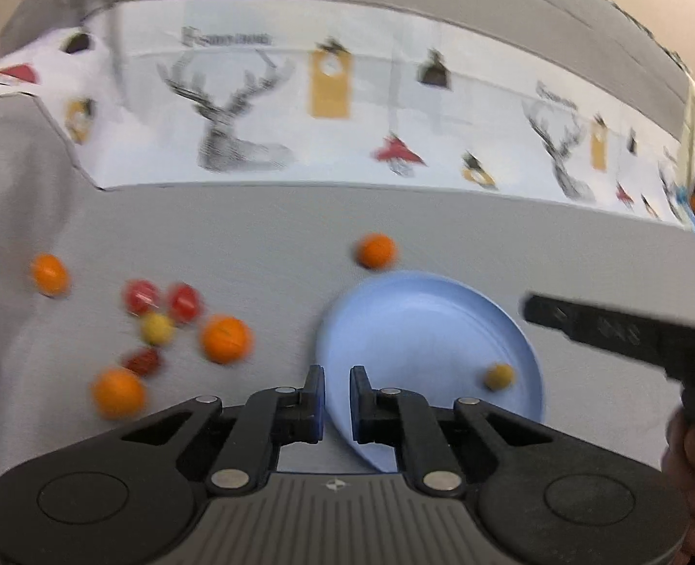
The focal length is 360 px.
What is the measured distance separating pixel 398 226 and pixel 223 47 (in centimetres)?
35.6

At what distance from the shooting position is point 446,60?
0.49 metres

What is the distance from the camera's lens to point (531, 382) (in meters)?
0.29

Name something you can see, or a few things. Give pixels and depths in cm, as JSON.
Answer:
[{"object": "small yellow fruit", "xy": [498, 376], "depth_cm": 28.2}, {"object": "blue plate", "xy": [412, 331], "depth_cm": 31.8}, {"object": "dark red date", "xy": [143, 361], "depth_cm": 23.3}]

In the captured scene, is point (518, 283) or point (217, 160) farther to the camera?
point (217, 160)

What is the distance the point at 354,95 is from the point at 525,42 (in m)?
0.36

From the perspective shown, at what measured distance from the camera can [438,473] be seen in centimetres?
6.2

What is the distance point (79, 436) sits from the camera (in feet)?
0.63

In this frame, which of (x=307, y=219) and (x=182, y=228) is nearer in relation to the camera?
(x=182, y=228)

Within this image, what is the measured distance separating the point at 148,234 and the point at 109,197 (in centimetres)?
9.3

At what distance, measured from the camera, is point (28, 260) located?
24.1 cm

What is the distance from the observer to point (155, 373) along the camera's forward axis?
0.24m

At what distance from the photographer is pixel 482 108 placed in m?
0.54

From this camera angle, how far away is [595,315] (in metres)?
0.13

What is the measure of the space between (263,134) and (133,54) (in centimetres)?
23.9

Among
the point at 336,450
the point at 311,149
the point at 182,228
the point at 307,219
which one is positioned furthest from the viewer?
the point at 311,149

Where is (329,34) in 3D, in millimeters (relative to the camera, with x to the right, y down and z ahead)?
(-24, -366, 441)

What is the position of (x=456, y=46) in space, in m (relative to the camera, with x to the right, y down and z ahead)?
(0.182, -0.388, 0.484)
